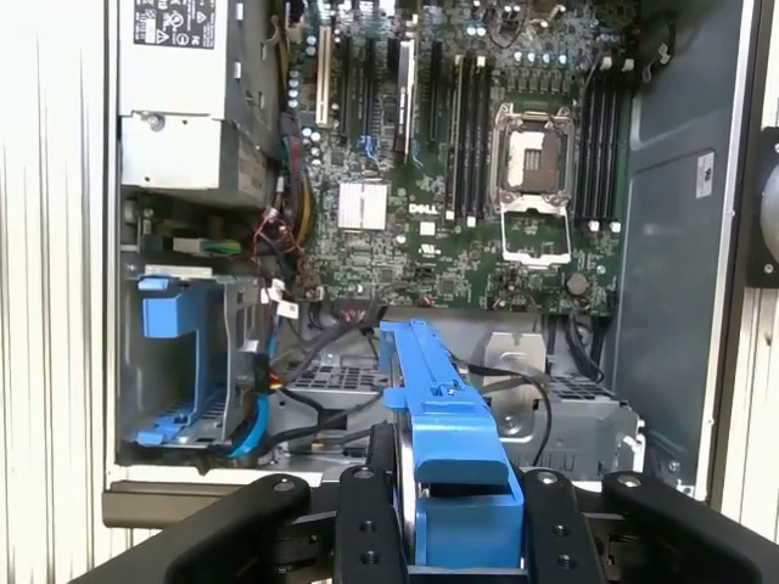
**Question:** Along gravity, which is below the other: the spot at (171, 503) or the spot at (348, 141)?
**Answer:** the spot at (348, 141)

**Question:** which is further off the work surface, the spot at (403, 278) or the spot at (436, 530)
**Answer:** the spot at (436, 530)

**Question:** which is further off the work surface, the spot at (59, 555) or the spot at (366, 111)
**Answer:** the spot at (366, 111)

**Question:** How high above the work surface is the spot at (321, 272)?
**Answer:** 22 millimetres

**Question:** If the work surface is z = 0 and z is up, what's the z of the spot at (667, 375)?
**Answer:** 123 millimetres

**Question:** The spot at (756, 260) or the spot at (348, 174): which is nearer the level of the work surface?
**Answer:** the spot at (756, 260)

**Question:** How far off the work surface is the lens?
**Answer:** 488 millimetres

